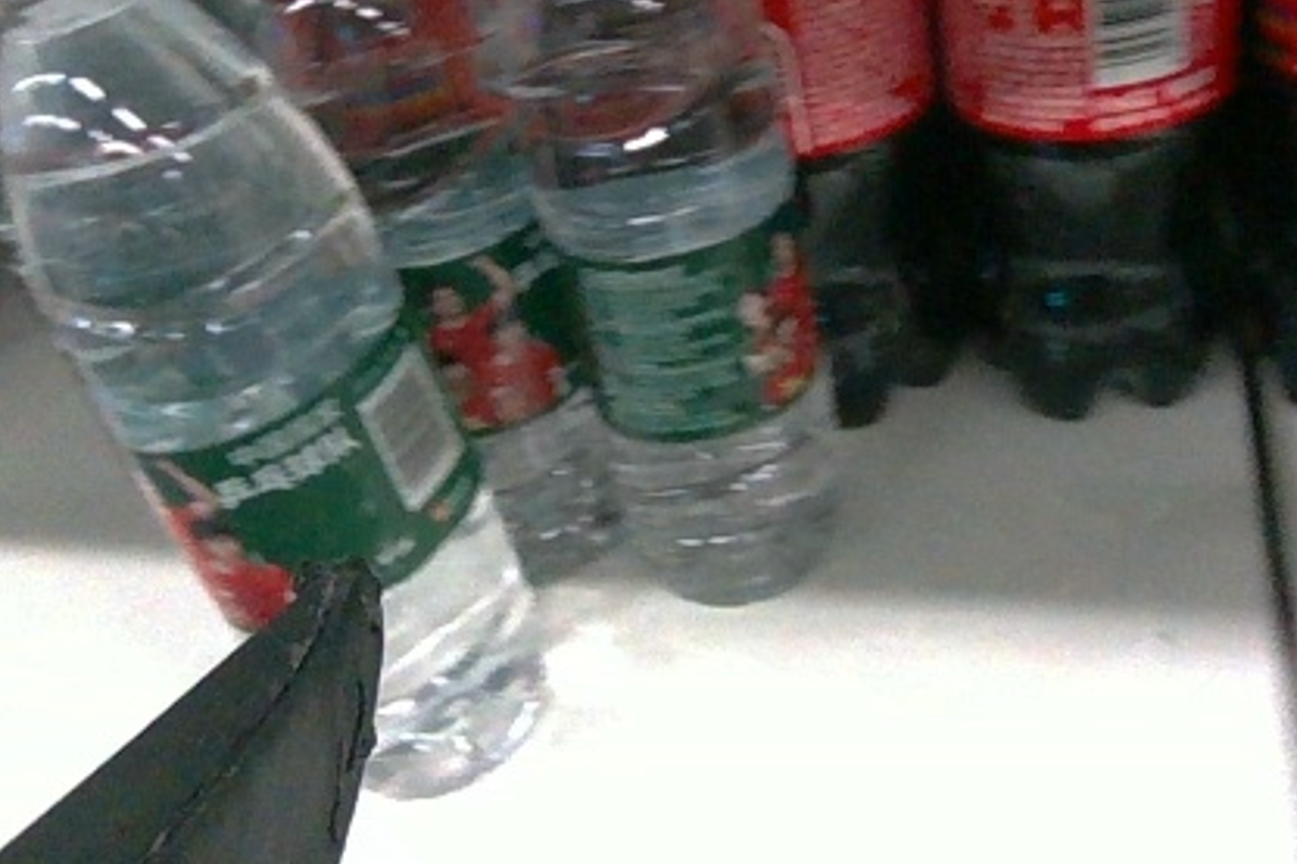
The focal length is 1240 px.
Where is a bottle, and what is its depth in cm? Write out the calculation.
Position in the image: (637, 57)
Endpoints: (535, 190), (784, 133)
Size in the image = sqrt((784 - 535)**2 + (190 - 133)**2) = 255 px
Actual size ~ 5.9 cm
Depth = focal length * actual size / size in the image = 1240 * 5.9 / 255 = 28.7 cm
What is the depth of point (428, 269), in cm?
30.0
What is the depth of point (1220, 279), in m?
0.365
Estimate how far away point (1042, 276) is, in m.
0.356
